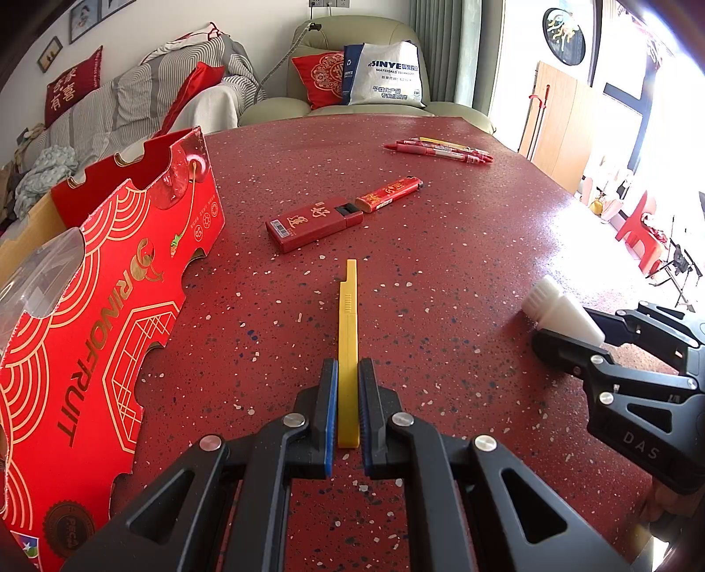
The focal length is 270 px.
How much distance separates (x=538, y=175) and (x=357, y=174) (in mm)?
306

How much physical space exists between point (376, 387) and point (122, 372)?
118 millimetres

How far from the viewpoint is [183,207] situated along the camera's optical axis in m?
0.142

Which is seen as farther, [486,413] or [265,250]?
[265,250]

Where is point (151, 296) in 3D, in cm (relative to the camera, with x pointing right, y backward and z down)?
(-10.5, -12.0, -0.2)

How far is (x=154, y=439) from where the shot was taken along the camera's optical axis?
0.332 feet

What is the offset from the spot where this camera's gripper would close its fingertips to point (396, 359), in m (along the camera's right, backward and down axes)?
(0.026, -0.004, -0.005)

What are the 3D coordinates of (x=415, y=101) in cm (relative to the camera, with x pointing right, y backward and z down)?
(29.6, -88.5, -83.9)

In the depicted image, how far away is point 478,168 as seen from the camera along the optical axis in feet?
0.987

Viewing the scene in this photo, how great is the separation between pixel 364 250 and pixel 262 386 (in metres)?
0.113

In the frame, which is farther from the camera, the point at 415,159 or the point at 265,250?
the point at 415,159

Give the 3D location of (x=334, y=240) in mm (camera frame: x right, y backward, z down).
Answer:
(-8, -193, -44)

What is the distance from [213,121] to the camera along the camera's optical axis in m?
0.722

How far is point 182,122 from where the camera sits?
27.44 inches

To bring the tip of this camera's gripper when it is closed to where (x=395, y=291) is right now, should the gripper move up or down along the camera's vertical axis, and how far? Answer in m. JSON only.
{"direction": "up", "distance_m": 0.041}

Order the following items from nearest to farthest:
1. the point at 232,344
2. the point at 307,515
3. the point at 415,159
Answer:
the point at 307,515, the point at 232,344, the point at 415,159

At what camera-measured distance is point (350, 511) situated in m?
0.088

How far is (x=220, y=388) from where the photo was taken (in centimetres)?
12.3

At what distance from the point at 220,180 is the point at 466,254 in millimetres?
271

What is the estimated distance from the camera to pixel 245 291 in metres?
0.163

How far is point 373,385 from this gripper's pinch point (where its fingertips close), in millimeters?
35

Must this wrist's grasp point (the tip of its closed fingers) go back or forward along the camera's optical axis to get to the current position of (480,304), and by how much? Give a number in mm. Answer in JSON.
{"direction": "forward", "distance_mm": 26}

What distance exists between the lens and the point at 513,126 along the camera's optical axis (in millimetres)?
1145

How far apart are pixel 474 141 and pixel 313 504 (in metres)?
0.532

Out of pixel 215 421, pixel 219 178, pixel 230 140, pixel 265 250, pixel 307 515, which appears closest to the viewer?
pixel 307 515

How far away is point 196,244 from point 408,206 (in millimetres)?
176

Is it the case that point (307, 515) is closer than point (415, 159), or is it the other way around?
point (307, 515)
